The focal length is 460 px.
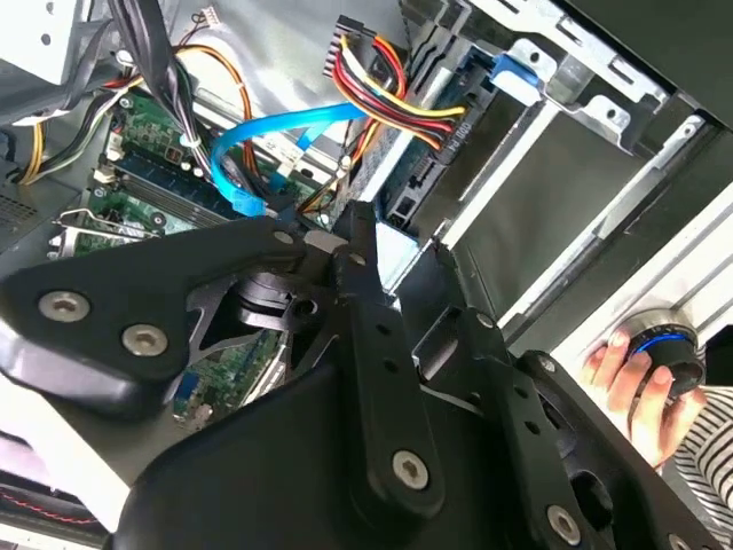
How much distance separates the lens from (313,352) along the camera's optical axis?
3.95 inches

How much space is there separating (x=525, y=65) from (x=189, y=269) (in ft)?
0.428

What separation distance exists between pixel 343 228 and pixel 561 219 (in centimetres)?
13.9

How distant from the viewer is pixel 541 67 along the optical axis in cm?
15.2

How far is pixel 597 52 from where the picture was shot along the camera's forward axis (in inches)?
5.51

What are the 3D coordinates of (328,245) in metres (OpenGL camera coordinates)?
(-0.010, 0.007, -0.121)

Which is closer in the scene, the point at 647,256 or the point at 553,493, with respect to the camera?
the point at 553,493

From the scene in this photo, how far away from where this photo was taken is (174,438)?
66 mm

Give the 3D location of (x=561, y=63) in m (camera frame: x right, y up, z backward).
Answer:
(0.069, 0.074, -0.158)

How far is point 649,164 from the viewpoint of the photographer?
0.161 meters

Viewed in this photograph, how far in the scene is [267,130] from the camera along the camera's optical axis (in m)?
0.209

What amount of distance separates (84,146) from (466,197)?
0.266m

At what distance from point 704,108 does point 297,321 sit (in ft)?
0.476

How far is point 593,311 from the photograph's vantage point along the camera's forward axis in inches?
7.37

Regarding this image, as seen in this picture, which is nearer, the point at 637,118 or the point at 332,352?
the point at 332,352

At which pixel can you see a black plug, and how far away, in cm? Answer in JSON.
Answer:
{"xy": [455, 134], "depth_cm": 15.9}

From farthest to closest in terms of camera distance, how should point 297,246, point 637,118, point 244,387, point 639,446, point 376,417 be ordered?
point 639,446
point 244,387
point 637,118
point 297,246
point 376,417

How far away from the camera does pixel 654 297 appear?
399mm
